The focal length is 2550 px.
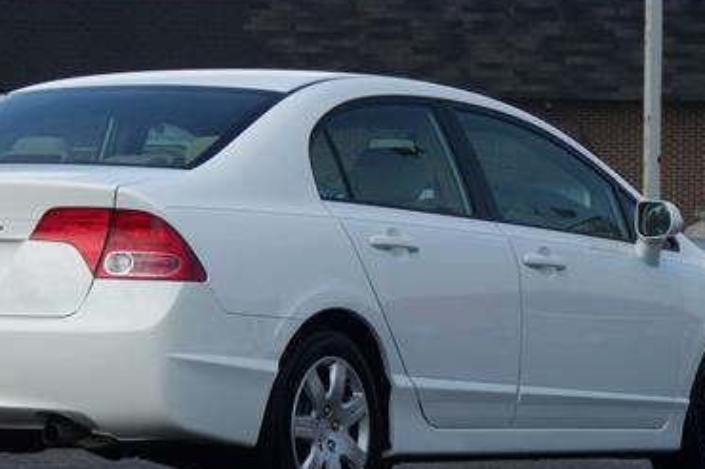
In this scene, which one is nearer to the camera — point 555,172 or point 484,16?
point 555,172

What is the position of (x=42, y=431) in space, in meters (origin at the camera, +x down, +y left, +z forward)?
(0.66, 1.03, 8.49)

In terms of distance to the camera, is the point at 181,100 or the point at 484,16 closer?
the point at 181,100

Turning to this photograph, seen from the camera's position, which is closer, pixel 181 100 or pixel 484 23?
pixel 181 100

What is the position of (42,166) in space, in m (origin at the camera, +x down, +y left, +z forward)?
(-0.23, 1.07, 8.76)

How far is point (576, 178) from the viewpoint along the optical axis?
10.4m

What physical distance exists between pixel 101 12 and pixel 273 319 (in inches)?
1405

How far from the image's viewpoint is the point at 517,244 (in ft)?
32.1

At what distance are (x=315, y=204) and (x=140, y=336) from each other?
41.7 inches

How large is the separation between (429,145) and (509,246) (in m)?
0.49

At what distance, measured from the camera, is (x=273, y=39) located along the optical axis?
43.8 metres

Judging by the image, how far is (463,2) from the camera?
4477 cm

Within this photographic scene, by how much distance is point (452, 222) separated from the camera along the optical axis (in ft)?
31.4

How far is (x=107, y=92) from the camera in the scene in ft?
30.7

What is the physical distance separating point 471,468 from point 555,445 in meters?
2.02

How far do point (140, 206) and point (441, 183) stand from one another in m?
1.76

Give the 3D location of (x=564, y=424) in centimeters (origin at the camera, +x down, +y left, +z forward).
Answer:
(73, -82, 992)

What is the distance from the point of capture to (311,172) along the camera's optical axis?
29.7 ft

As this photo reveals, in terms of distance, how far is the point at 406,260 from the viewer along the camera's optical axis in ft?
30.3

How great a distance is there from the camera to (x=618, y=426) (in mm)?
10168

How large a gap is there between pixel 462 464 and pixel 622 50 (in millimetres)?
32780
